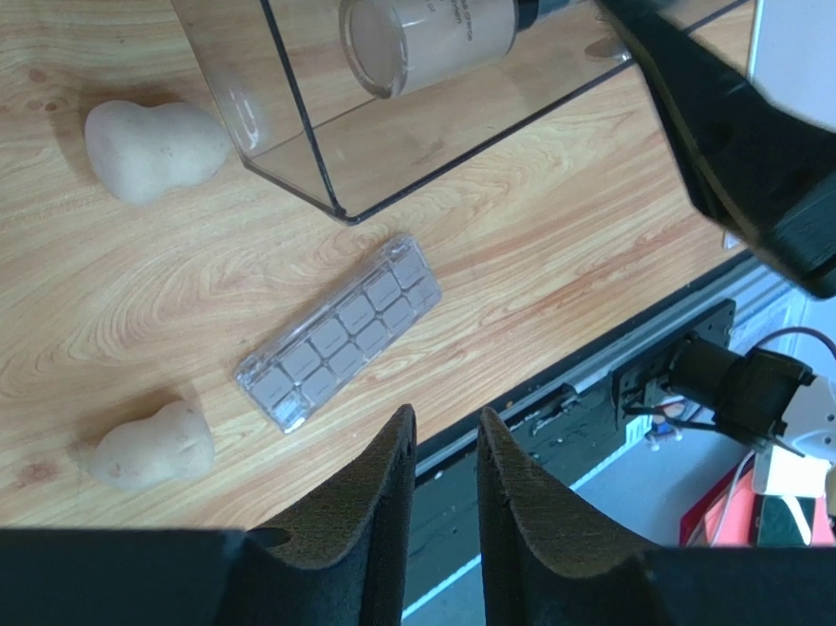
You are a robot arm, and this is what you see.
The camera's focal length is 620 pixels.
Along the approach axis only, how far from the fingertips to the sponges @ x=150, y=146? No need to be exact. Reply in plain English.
Looking down the gripper's axis, the fingertips are behind the sponges @ x=150, y=146 by 13cm.
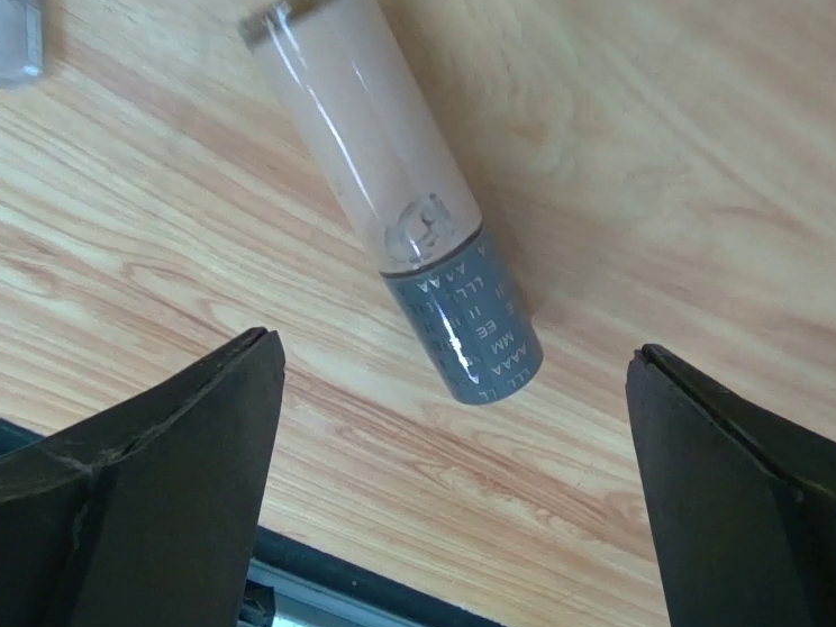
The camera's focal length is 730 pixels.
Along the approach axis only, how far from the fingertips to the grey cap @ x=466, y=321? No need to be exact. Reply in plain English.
Looking down the gripper's axis, the fingertips are behind the grey cap @ x=466, y=321 by 3cm.
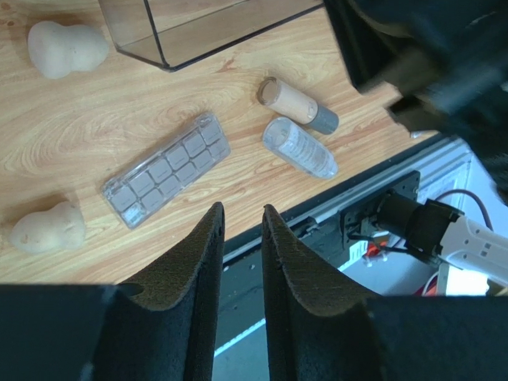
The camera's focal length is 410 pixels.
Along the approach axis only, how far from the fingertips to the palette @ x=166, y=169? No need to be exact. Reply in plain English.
Looking down the gripper's axis, the fingertips are behind the palette @ x=166, y=169 by 16cm.
